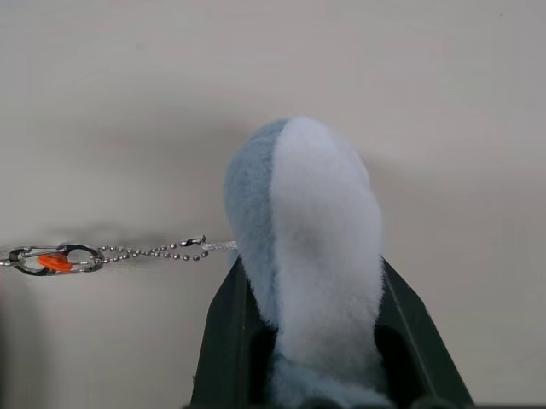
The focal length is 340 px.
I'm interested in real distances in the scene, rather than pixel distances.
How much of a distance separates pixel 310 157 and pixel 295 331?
0.033 metres

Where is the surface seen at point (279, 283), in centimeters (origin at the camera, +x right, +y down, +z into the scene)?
(0.2, 1.5, 6.3)

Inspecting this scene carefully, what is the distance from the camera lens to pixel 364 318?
62 mm

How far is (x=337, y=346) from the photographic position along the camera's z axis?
6.0 centimetres

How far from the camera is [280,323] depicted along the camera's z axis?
0.201 feet

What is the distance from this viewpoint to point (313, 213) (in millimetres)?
64

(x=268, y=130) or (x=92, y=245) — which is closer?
(x=268, y=130)

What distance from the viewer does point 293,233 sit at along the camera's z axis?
6.3 cm

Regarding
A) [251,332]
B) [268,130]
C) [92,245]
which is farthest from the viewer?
[92,245]

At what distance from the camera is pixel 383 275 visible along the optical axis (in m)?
0.070

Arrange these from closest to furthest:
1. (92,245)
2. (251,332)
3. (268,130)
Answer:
(251,332) → (268,130) → (92,245)

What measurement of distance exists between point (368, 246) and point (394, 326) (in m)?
0.015

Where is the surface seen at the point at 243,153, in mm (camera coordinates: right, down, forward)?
(-6, -13, 87)

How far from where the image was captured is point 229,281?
0.071 m

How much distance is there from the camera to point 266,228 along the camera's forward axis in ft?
0.211

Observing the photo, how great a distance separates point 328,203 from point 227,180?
0.029 metres

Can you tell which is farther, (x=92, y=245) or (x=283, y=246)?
(x=92, y=245)

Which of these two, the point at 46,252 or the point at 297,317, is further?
the point at 46,252

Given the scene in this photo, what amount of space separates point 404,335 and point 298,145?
0.041 meters

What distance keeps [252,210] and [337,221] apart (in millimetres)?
16

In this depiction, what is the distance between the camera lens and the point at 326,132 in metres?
0.076

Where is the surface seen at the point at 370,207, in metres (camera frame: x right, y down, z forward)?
(0.021, 0.001, 0.069)
